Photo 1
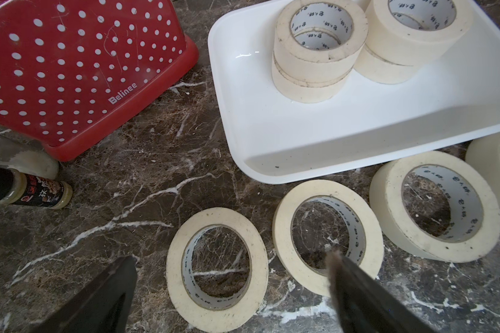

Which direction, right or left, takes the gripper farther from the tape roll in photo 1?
left
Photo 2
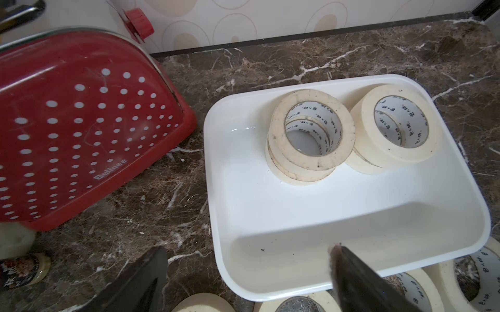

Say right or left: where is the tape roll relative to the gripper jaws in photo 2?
right
